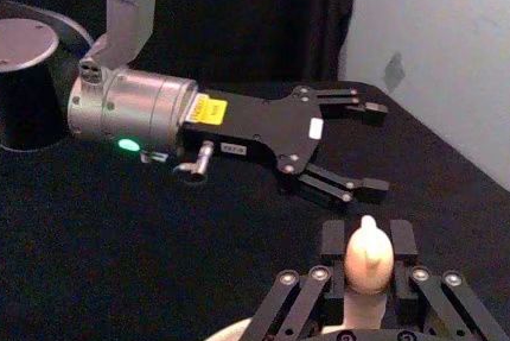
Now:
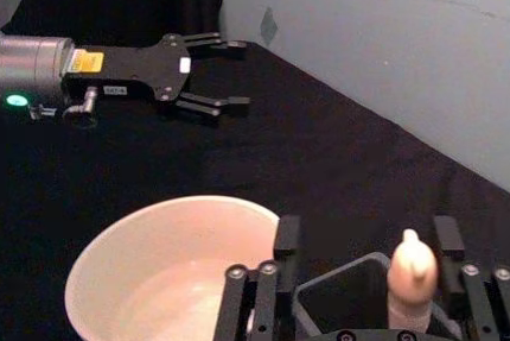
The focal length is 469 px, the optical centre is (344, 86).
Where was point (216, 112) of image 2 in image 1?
[347, 197]
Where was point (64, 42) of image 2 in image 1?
[188, 84]
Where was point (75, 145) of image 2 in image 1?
[181, 184]
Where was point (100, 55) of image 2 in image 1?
[223, 104]
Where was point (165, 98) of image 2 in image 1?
[289, 169]
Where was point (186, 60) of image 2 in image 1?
[318, 121]
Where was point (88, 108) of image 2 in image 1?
[200, 169]
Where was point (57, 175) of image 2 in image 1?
[158, 219]
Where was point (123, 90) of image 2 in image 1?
[242, 150]
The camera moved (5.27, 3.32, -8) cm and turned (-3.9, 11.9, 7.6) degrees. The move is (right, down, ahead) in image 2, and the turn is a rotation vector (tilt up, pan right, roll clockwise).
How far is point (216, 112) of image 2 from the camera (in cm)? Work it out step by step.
In image 1: (347, 197)
Lens distortion: small
Without the rotation = (347, 197) rotated by (3.9, -11.9, -7.6) degrees = (262, 170)
Disparity in y = 170 − 112 = 58 px
Pixels from centre = 170 − 86 = 84 px
Depth = (focal length × move down − pixels from centre × move ahead) ÷ disparity = (469 × 3.32 − 84 × (-8)) ÷ 58 = (1557.08 − (-672)) ÷ 58 = 2229.08 ÷ 58 = 38.4 cm
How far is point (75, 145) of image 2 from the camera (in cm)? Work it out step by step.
In image 1: (181, 184)
Lens distortion: small
Without the rotation = (181, 184) rotated by (3.9, -11.9, -7.6) degrees = (79, 188)
Disparity in y = 188 − 145 = 43 px
Pixels from centre = 188 − 86 = 102 px
Depth = (focal length × move down − pixels from centre × move ahead) ÷ disparity = (469 × 3.32 − 102 × (-8)) ÷ 43 = (1557.08 − (-816)) ÷ 43 = 2373.08 ÷ 43 = 55.2 cm
